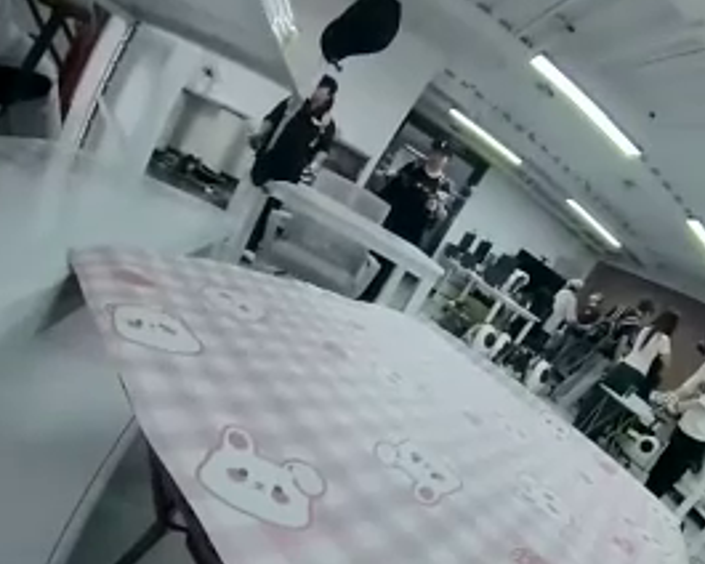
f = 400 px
the spot at pixel 666,67 camera distance: 2375 mm
depth to the spot at pixel 373,73: 4717 mm
deeper object, the spot at pixel 397,429 vs the spot at pixel 469,506: the spot at pixel 397,429
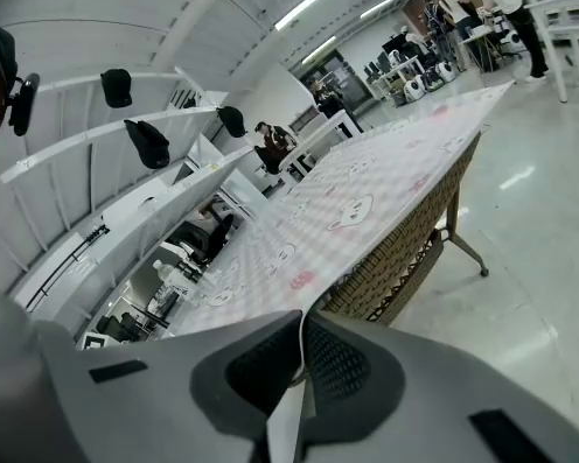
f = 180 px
the spot at pixel 334,378 camera distance: 76 mm
depth to the spot at pixel 182,289: 570 mm
deeper object, the spot at pixel 291,79 vs the spot at pixel 390,338: the spot at pixel 291,79
